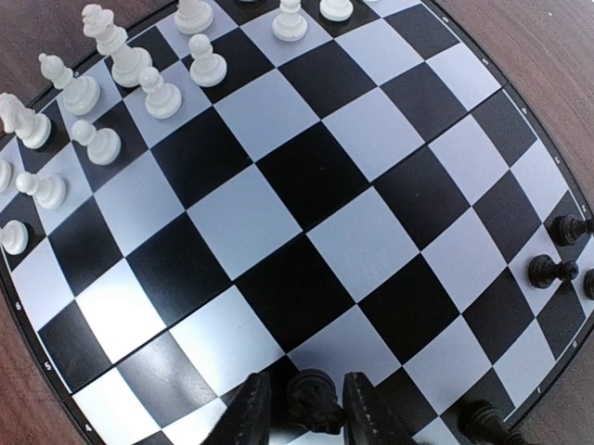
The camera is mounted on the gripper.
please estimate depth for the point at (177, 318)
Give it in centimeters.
10.7 cm
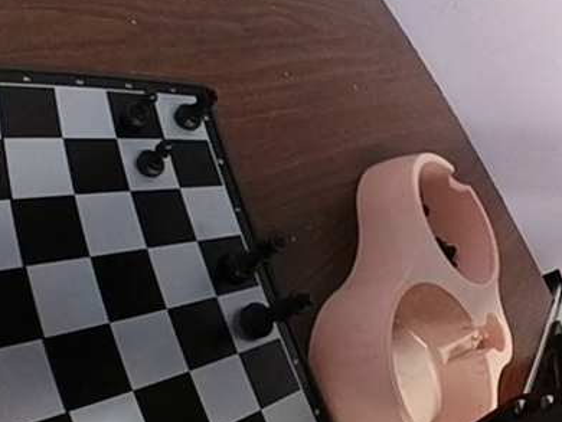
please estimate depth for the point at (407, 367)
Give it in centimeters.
33.9 cm
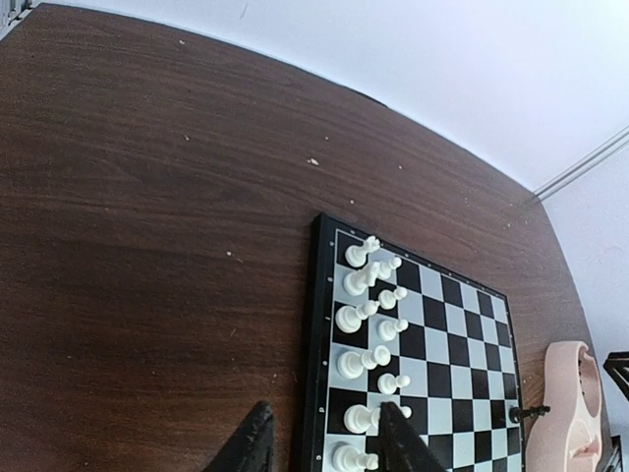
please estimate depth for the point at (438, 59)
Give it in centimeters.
43.7 cm
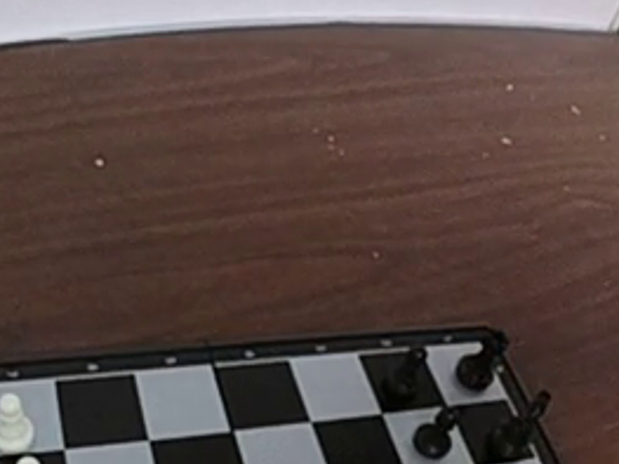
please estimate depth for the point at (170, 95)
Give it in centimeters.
48.2 cm
